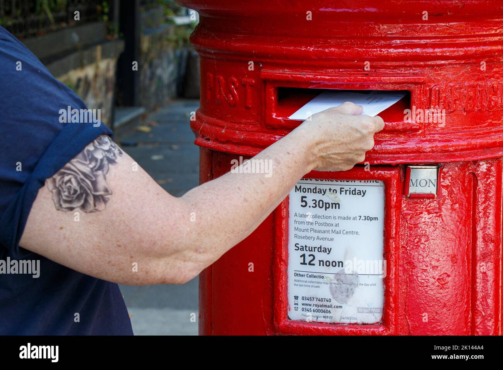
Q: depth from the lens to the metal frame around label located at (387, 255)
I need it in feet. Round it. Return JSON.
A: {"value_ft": 5}
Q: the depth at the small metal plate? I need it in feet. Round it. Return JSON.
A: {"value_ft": 5}
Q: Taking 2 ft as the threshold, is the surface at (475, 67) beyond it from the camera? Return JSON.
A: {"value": true}
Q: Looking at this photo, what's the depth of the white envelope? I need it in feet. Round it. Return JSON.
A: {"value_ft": 5}
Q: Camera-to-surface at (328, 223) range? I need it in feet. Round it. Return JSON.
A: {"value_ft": 5}
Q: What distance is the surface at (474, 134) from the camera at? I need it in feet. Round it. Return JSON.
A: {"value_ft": 5}
